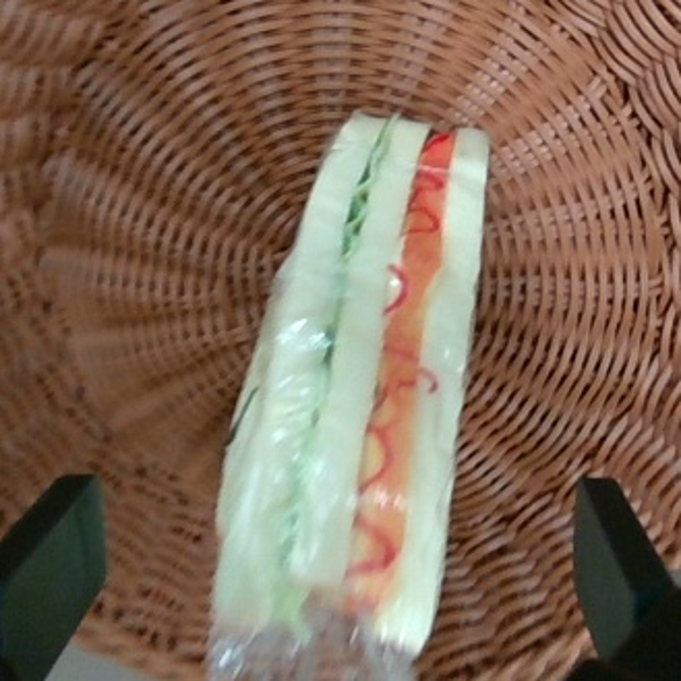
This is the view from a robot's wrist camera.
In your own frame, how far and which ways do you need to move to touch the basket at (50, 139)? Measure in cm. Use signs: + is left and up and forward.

[10.9, 6.5, 12.5]

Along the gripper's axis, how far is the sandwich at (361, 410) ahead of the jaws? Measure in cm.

3.2

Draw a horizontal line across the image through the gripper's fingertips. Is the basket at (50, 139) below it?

no

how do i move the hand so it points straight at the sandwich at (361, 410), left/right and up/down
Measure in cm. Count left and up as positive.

[-0.2, 0.4]

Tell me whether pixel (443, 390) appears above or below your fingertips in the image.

above

